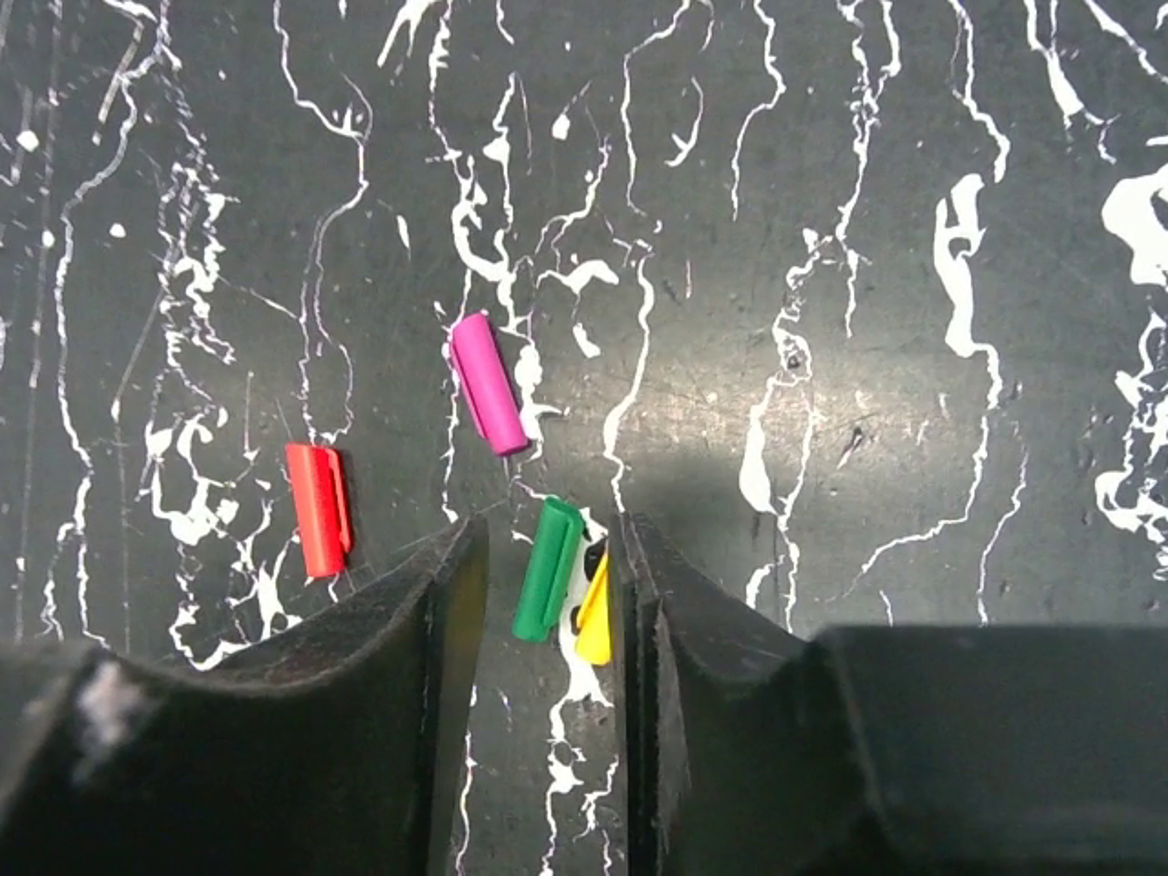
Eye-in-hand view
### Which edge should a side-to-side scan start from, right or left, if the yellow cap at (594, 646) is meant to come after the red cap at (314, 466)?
left

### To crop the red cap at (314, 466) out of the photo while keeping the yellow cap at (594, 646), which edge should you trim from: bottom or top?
top

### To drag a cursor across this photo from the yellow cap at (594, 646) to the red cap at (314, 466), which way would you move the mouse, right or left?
left

